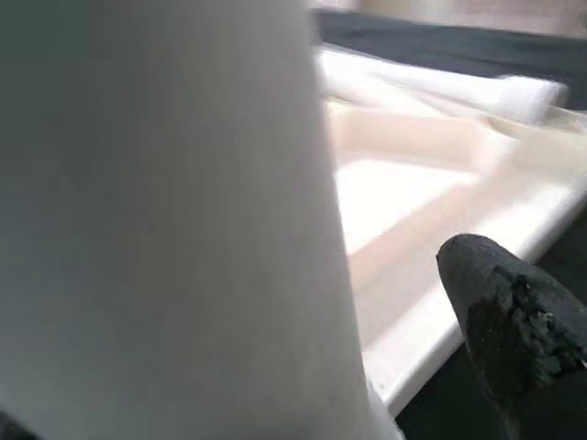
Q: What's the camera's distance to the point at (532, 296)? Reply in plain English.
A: The camera sees the point at (532, 296) at a depth of 0.063 metres.
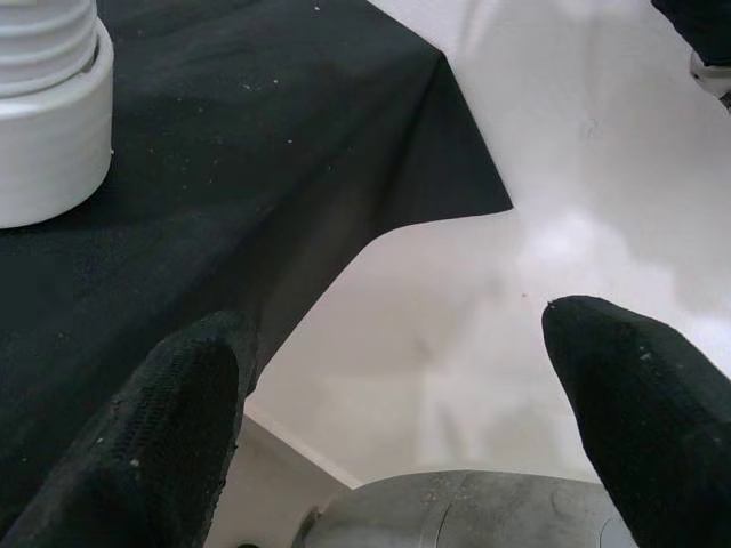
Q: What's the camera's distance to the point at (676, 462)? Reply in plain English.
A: The camera sees the point at (676, 462) at a depth of 0.063 metres.
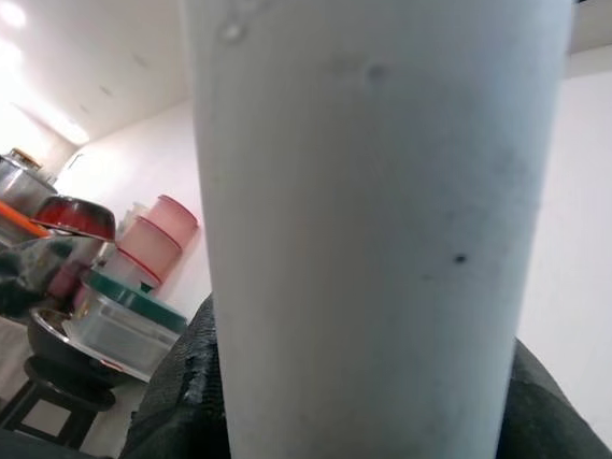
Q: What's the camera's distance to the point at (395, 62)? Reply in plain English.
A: The camera sees the point at (395, 62) at a depth of 0.053 metres.
